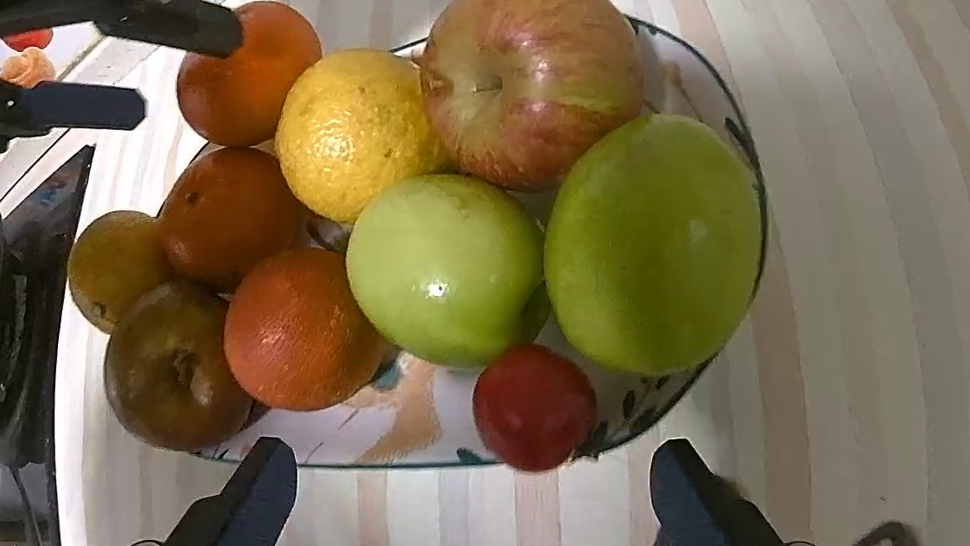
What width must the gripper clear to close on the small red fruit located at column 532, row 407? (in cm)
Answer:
about 3.0 cm
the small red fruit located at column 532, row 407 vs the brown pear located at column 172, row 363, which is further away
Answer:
the brown pear
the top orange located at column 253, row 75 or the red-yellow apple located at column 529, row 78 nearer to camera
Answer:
the red-yellow apple
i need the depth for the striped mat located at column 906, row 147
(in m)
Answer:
about 0.136 m
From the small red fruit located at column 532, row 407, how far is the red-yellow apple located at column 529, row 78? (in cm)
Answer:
about 7.9 cm
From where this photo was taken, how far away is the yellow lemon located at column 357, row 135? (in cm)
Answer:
about 15.0 cm
